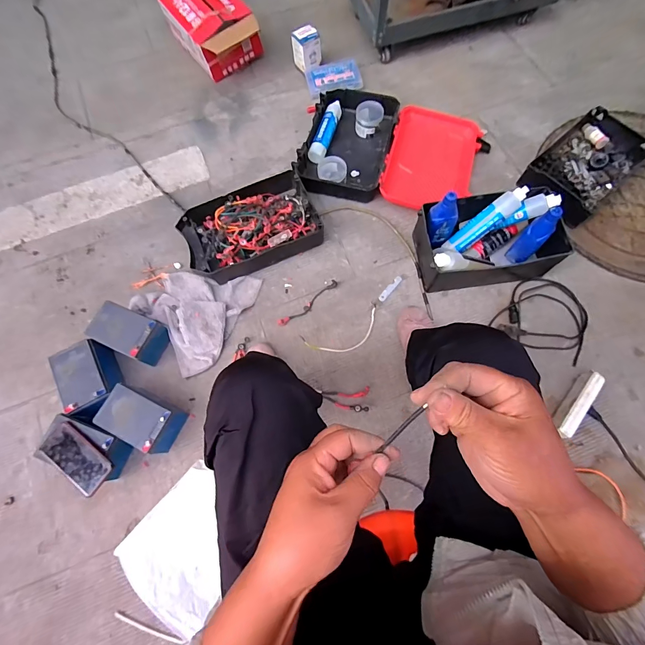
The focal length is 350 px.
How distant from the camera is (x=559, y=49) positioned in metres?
1.191

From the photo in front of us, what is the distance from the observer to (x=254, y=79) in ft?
3.992

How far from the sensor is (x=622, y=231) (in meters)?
0.949

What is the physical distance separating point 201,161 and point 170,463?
2.903ft

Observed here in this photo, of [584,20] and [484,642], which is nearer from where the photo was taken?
[484,642]

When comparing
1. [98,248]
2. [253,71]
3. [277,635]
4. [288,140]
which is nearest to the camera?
[277,635]

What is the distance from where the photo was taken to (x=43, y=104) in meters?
1.190

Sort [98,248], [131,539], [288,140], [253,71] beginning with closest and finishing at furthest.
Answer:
[131,539] < [98,248] < [288,140] < [253,71]

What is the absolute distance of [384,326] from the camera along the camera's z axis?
89.6cm

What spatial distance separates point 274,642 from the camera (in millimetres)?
237

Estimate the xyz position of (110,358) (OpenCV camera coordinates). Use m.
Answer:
(-0.519, 0.089, 0.854)

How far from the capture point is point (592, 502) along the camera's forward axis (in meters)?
0.236

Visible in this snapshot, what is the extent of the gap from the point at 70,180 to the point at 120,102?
1.173 ft

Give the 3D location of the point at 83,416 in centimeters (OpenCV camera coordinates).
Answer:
(-52.5, 20.6, 76.5)

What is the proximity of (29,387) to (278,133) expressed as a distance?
39.42 inches

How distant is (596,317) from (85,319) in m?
1.321

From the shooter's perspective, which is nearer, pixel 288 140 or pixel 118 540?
pixel 118 540

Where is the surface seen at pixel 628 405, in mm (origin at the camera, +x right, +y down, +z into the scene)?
(713, 194, 814)

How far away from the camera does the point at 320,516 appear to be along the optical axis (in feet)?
0.796

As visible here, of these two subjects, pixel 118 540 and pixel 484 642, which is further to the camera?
pixel 118 540

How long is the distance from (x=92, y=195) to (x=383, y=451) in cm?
120.1

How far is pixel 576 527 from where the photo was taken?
0.235m

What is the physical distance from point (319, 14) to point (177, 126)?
0.735 metres
